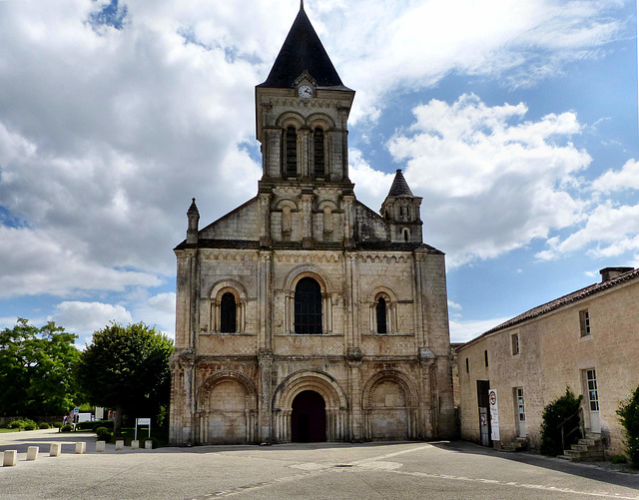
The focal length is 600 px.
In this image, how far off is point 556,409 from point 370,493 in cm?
1050

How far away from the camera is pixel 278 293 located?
3428 centimetres

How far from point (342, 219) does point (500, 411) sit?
14.5m

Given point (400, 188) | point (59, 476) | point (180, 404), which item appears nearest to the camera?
point (59, 476)

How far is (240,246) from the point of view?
34625mm

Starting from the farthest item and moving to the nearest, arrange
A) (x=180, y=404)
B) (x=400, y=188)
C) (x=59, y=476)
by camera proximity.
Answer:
(x=400, y=188), (x=180, y=404), (x=59, y=476)

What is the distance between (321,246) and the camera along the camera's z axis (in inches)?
1399

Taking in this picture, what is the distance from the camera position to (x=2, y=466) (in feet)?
68.6

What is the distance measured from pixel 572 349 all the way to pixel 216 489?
13.9 meters

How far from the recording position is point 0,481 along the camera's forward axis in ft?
56.1

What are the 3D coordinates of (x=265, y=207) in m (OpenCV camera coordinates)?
(-3.23, -2.55, 35.47)

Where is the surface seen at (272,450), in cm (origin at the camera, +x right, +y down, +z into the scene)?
(-227, 959, 2855)

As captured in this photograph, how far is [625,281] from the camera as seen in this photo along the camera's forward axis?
62.0 feet

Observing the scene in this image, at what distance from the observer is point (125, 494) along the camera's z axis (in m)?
15.0

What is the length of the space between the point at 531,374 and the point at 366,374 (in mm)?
10755

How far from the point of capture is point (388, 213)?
3738cm

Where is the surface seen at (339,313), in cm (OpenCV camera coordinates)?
(118, 369, 3447)

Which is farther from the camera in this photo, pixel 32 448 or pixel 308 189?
pixel 308 189

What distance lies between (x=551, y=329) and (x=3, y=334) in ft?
172

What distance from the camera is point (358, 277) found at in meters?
35.2

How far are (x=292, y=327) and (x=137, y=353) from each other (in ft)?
41.0

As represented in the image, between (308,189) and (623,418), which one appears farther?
(308,189)

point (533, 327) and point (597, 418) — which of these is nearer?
point (597, 418)
